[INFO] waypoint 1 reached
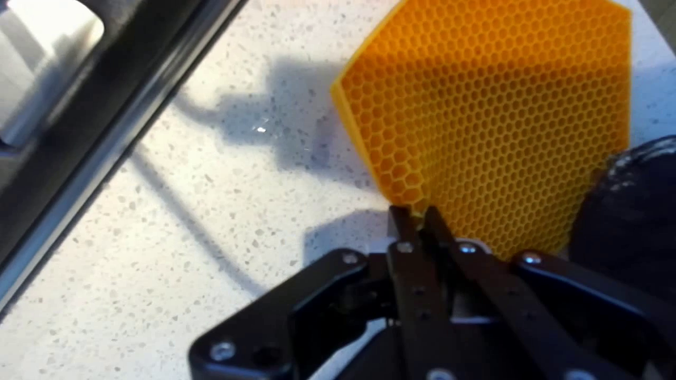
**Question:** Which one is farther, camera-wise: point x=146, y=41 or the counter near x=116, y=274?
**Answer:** the counter near x=116, y=274

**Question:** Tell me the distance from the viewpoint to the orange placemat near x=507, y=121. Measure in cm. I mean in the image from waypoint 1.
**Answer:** 19.1 cm

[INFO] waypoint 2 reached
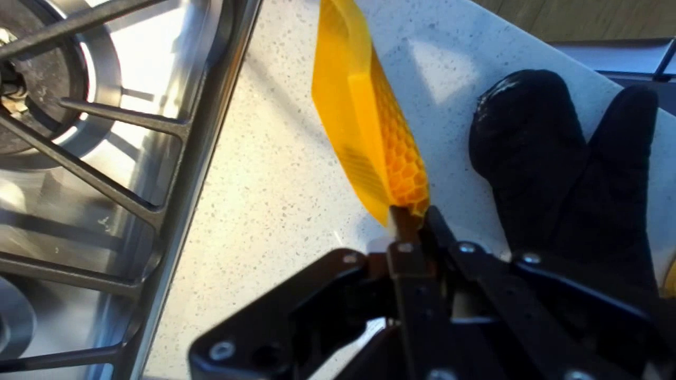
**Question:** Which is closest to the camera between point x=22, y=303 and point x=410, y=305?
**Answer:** point x=410, y=305

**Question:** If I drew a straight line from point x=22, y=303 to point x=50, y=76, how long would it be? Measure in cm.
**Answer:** 20.6 cm

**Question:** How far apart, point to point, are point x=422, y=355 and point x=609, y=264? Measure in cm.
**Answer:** 41.0 cm

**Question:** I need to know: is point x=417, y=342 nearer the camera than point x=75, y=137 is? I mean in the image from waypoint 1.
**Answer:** yes

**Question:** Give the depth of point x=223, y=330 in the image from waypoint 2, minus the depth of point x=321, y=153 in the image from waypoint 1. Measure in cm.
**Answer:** -10.3 cm

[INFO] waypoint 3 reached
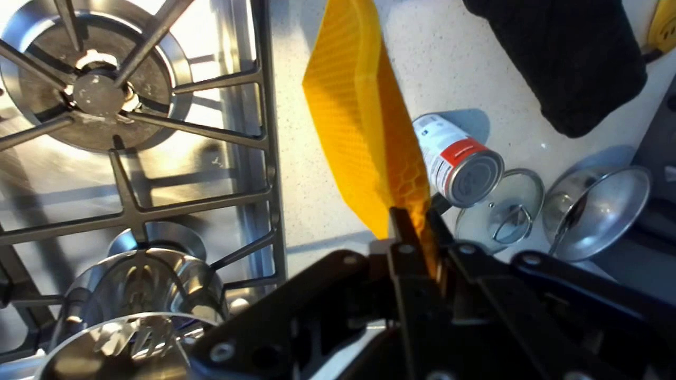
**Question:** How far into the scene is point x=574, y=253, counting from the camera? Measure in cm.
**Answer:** 73.6 cm

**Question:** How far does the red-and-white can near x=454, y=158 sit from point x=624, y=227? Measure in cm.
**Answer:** 47.7 cm

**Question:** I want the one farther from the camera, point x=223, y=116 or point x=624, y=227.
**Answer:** point x=624, y=227

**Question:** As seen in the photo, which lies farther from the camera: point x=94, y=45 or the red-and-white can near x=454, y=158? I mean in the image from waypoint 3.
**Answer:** the red-and-white can near x=454, y=158

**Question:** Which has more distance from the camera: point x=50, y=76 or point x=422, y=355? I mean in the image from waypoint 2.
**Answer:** point x=50, y=76

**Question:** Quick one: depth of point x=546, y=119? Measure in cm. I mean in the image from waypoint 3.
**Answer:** 55.4 cm

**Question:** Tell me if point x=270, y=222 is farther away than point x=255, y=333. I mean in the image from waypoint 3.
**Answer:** yes

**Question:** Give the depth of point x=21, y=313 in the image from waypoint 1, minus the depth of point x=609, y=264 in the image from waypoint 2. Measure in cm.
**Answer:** -20.3 cm

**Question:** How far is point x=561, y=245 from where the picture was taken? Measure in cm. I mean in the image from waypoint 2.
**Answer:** 37.6 cm

